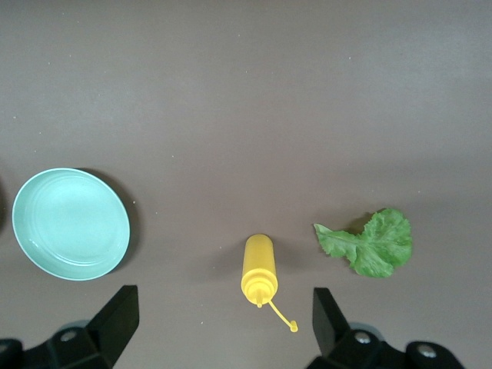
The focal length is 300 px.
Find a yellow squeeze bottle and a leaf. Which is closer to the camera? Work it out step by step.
Yellow squeeze bottle: pixel (258, 282), depth: about 36.6 cm
Leaf: pixel (381, 249), depth: about 49.9 cm
Compare the depths: 36.6 < 49.9
Closer: yellow squeeze bottle
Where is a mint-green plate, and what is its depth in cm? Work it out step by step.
Position in the image: (71, 222)
Endpoints: (13, 224), (128, 224)
Apparent size = 128 - 13 = 115 px
Actual size: about 19.8 cm
Depth = focal length * actual size / apparent size = 300 * 19.8 / 115 = 51.7 cm
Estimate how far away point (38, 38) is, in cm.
45.9
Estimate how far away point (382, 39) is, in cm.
44.4
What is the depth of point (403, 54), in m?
0.447
